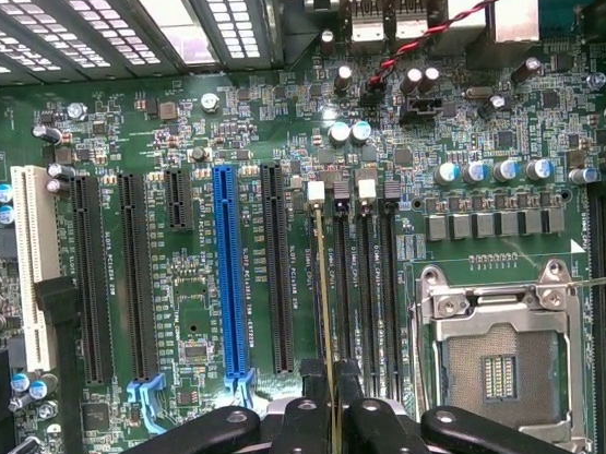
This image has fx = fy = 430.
How far off is the surface at <466, 60> from whoever took this picture, in cm? Digits only. Answer: 19.0
distance camera the surface at <585, 320>
(Unit: cm) Digits only. Answer: 19.1
What's the z-distance of the surface at <28, 150> from the camera, in cm? Digits only. Answer: 19.2
The surface at <428, 433> or the surface at <270, 350>, which one's closer? Answer: surface at <428, 433>
What depth does the camera see the surface at <290, 190> at, in cm? Digits only. Answer: 19.2
how far away is the surface at <162, 361> from the camera in this shot
(Unit: cm) Digits only. Answer: 19.3
